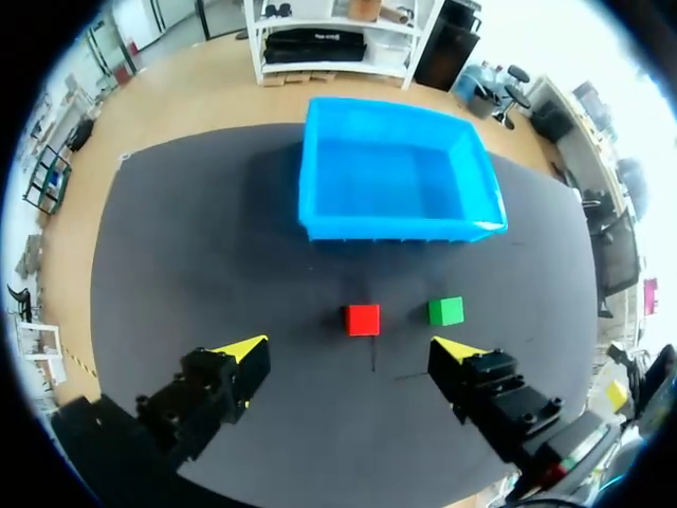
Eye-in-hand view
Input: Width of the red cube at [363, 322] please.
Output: 32 mm
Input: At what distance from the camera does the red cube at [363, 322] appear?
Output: 209 mm
